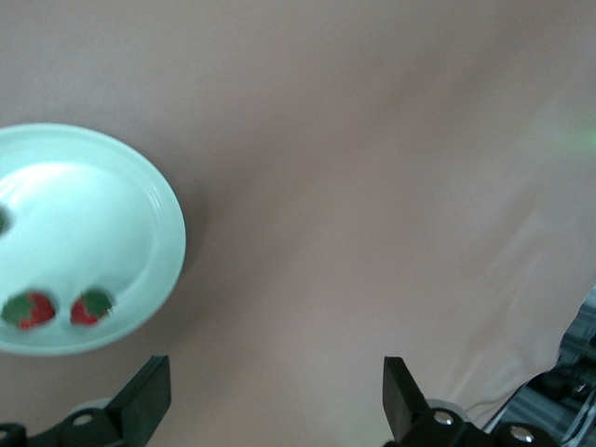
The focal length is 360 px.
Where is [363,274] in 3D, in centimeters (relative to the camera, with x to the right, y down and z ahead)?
(8.6, 6.4, 49.4)

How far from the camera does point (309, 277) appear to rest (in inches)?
17.95

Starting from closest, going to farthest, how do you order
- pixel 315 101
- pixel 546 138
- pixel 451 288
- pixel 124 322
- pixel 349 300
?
1. pixel 124 322
2. pixel 315 101
3. pixel 349 300
4. pixel 451 288
5. pixel 546 138

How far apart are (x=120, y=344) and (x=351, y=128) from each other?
13.92 inches

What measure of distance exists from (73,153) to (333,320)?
354mm

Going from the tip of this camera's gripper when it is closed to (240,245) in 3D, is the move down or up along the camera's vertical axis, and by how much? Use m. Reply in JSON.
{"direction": "up", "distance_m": 0.042}

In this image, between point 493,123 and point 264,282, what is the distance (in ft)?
1.41

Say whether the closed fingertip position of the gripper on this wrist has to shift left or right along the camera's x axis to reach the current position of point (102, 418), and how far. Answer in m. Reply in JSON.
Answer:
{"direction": "left", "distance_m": 0.047}

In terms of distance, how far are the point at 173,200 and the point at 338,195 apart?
0.659 feet

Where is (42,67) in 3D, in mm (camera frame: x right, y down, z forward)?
(-215, -133, 298)

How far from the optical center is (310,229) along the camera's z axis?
0.44 meters

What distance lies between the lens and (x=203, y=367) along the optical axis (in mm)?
412

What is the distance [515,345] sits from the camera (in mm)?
703

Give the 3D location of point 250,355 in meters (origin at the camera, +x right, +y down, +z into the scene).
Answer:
(-0.061, 0.155, 0.437)

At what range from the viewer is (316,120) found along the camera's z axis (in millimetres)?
421

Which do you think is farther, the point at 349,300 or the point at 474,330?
the point at 474,330

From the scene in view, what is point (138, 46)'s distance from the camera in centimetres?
32.6

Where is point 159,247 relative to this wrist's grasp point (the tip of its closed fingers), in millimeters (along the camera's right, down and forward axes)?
(-130, -43, 194)

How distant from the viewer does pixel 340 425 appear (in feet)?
1.73

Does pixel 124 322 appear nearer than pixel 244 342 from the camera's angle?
Yes

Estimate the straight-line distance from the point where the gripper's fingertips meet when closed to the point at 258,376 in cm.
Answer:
31.2

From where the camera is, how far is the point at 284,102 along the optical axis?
400 mm

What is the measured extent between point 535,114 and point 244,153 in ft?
1.69

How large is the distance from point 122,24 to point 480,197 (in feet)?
1.75

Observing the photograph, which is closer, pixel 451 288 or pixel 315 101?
pixel 315 101

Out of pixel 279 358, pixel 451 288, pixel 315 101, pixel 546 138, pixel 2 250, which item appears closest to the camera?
pixel 2 250

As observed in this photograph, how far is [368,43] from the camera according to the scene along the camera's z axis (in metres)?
0.43
